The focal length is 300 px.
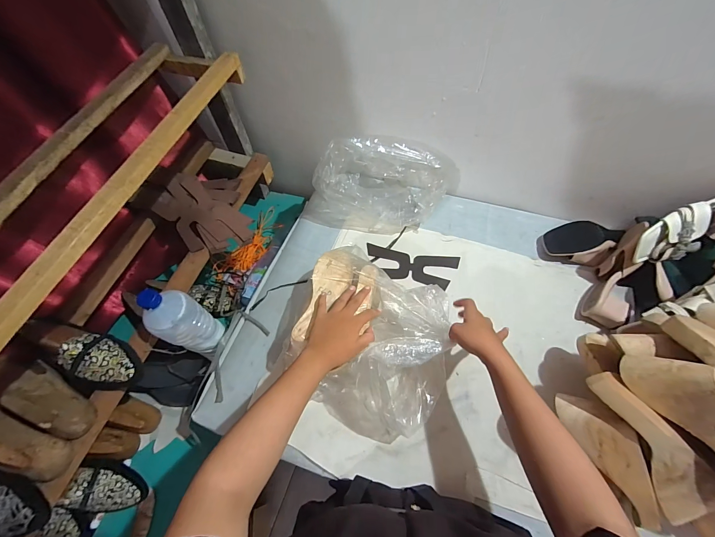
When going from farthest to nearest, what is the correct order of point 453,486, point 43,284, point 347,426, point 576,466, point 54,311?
1. point 54,311
2. point 347,426
3. point 453,486
4. point 43,284
5. point 576,466

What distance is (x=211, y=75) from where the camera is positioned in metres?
0.563

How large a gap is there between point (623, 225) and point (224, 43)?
976 mm

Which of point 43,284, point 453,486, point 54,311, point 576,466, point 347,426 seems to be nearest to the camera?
point 576,466

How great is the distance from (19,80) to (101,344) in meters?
0.451

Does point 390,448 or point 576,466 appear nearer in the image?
point 576,466

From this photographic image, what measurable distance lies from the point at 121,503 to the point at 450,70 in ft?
3.380

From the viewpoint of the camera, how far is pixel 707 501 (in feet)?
1.274

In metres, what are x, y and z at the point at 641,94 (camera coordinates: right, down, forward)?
(0.499, -0.306, 0.535)

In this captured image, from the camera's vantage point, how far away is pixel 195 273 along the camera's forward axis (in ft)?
2.167

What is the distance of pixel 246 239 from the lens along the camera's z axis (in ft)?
2.416

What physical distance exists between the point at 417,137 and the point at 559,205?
37.8 centimetres

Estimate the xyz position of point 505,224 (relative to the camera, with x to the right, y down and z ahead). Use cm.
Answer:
(37.0, -11.0, 75.9)

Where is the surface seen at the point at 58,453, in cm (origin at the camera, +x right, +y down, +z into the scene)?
(-46.2, 28.6, 47.1)

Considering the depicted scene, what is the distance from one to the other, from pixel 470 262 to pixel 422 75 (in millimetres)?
403

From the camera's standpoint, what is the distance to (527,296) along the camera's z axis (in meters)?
0.650

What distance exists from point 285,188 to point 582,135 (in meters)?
0.801

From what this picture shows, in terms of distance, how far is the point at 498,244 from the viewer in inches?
29.08

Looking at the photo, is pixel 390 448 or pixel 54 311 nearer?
pixel 390 448

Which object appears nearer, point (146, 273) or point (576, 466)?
point (576, 466)

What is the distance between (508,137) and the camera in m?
0.653

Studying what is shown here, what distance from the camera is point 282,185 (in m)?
1.005

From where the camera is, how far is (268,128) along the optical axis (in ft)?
2.755
